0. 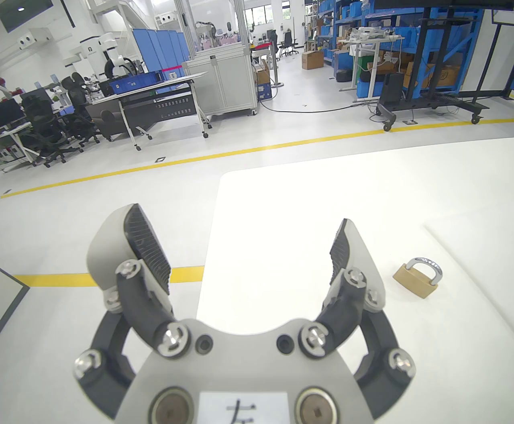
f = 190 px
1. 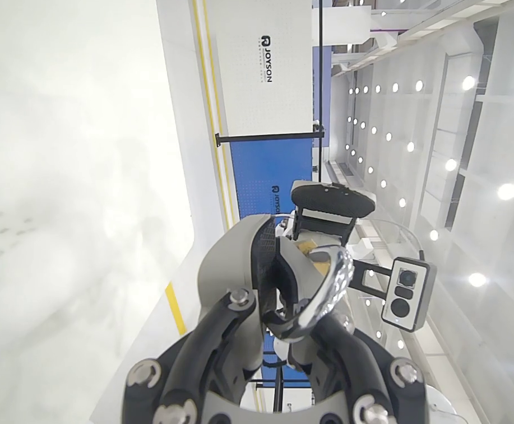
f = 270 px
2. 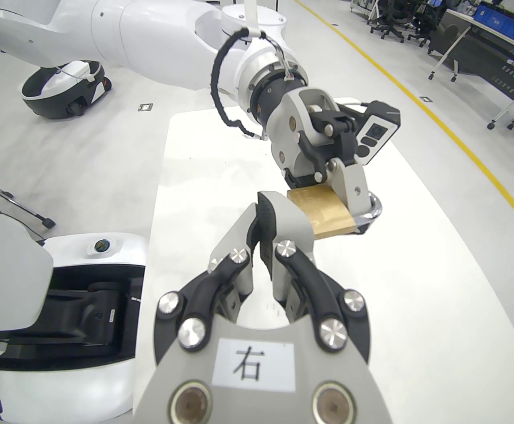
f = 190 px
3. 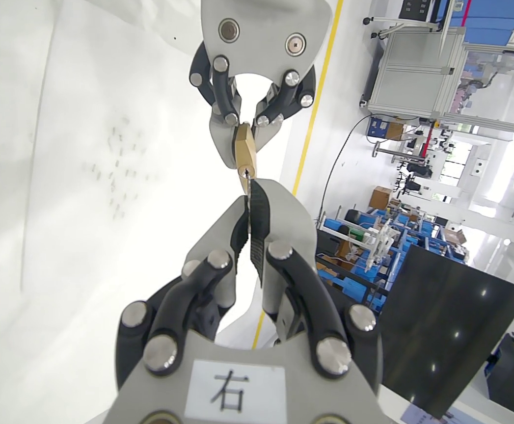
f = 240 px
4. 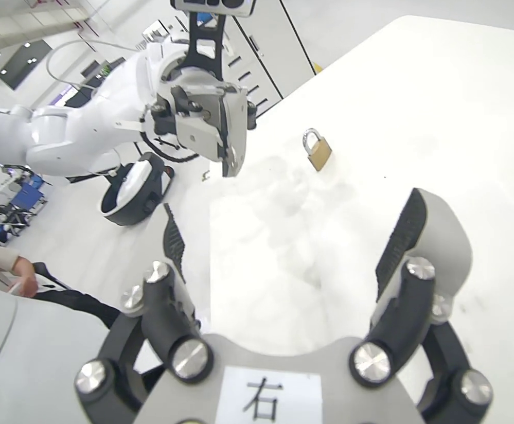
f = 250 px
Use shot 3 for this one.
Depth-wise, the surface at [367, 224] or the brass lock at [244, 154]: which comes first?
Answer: The brass lock at [244, 154].
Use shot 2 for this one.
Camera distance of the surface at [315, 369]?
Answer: Roughly 5.1 cm.
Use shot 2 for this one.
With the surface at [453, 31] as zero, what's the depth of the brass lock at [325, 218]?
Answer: Roughly -217.8 cm.
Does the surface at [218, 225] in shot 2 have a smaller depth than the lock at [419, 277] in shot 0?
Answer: No.
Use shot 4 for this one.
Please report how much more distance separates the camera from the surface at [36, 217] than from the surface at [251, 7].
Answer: Roughly 472.1 cm.
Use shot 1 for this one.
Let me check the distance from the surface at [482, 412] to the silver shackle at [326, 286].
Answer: Roughly 732.1 cm.
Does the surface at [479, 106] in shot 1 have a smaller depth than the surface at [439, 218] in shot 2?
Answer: No.
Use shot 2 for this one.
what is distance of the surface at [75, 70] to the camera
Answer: Roughly 174.2 cm.
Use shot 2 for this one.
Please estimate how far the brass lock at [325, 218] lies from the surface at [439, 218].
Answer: Roughly 41.3 cm.
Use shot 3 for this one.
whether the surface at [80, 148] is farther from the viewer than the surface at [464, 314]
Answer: No.
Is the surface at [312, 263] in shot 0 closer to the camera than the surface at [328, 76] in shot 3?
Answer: Yes.
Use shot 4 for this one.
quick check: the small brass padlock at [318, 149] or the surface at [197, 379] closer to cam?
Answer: The surface at [197, 379].
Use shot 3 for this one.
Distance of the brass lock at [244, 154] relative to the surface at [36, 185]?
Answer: Roughly 20.8 cm.
